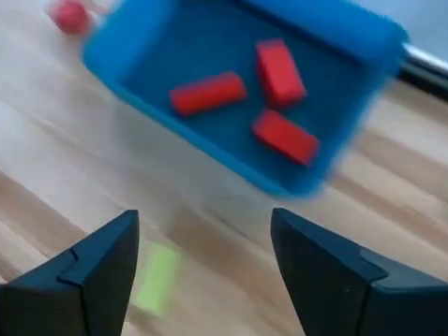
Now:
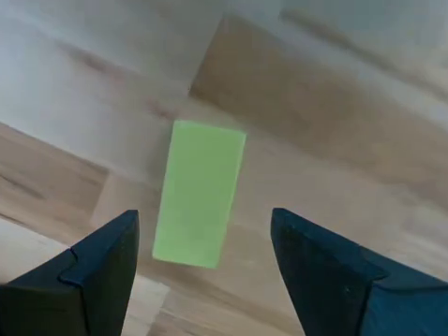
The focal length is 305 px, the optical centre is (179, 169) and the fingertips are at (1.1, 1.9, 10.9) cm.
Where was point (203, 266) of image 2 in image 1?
[156, 315]
